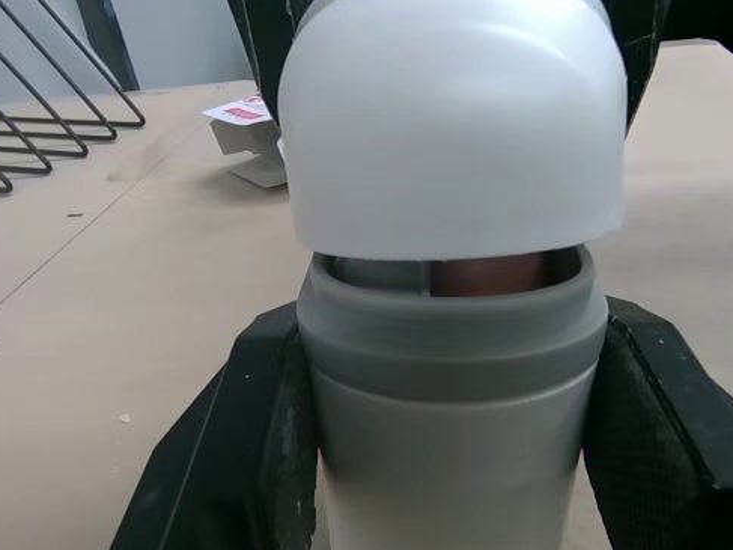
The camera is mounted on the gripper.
From the camera, how far is pixel x=521, y=394 in cm? No need to be exact. Spell it out.
seven centimetres
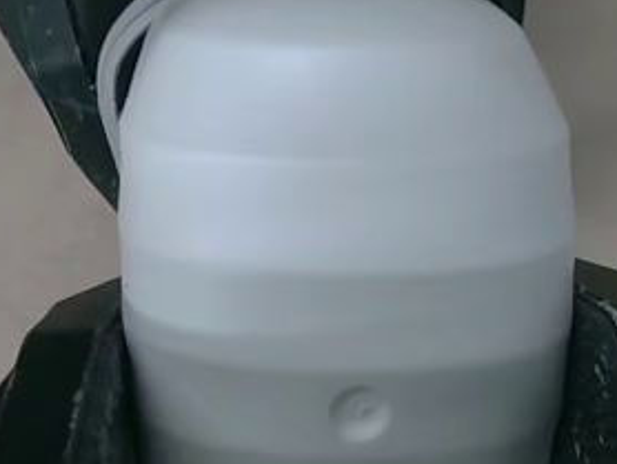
From the camera, how far is pixel x=318, y=192 in cm? No need to be exact. Spell it out.
seven centimetres
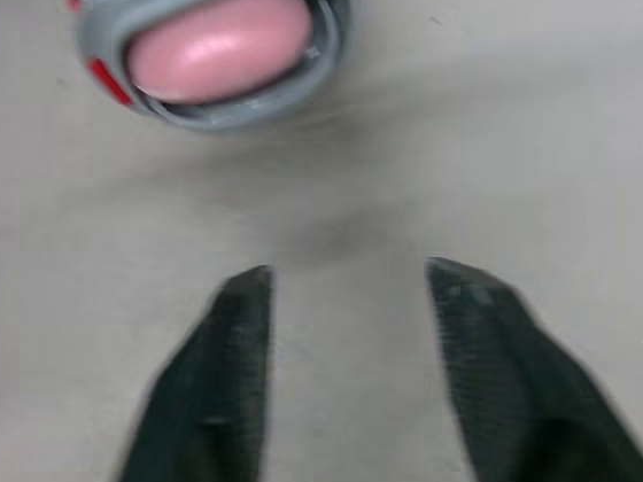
From the camera, how far is pixel x=467, y=368 in cm? No need to be exact. Spell it out.
eight centimetres
